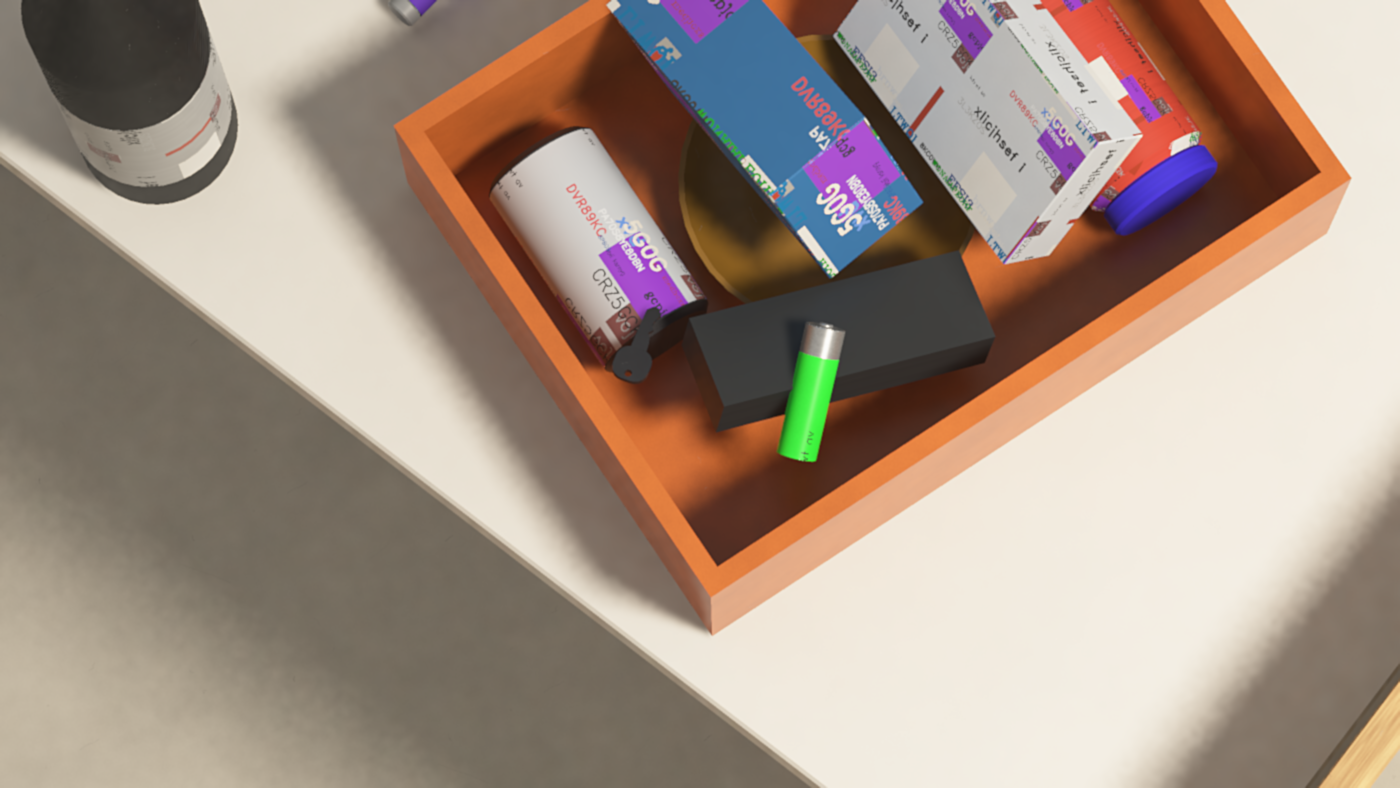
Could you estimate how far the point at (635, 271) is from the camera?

9.2 feet

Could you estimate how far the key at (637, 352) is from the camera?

9.1 feet

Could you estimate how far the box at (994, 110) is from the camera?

9.1 feet

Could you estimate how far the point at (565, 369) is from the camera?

9.0 feet

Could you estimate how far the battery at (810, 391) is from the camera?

9.0 feet

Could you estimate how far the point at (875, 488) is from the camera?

8.9 feet

